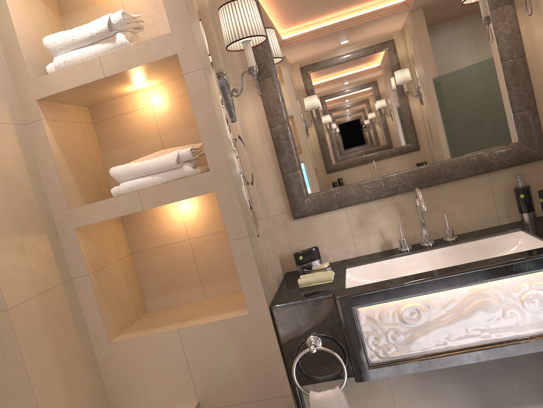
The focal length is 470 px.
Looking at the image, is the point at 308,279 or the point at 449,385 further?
the point at 449,385

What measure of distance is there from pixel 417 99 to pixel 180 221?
3.95ft

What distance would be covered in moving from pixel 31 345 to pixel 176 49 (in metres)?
1.16

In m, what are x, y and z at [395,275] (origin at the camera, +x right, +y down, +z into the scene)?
(0.54, 0.31, 2.05)

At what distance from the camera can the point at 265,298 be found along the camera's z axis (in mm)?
1787

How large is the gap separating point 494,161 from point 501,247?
369 millimetres

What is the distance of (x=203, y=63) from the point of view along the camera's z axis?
174 centimetres

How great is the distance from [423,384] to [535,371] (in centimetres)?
48

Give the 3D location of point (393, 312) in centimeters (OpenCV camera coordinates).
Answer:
(44, 39, 169)

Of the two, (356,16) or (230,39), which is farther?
(356,16)

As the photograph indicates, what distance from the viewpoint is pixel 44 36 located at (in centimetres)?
200

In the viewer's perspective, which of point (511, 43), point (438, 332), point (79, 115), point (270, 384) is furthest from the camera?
point (79, 115)

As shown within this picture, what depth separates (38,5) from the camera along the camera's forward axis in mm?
2016

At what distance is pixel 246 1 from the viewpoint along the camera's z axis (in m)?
1.84

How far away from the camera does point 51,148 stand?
1861mm

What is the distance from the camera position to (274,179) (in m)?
2.23

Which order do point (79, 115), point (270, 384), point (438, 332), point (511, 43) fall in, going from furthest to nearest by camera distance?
point (79, 115), point (511, 43), point (270, 384), point (438, 332)

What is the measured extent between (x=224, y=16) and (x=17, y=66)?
83 centimetres

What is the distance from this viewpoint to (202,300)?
221 centimetres

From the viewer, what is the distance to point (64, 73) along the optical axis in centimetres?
181

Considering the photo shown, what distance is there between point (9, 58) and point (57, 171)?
47 cm

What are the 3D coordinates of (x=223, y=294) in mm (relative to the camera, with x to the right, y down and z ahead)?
(-226, 423, 2211)

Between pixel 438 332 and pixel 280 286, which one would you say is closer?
pixel 438 332
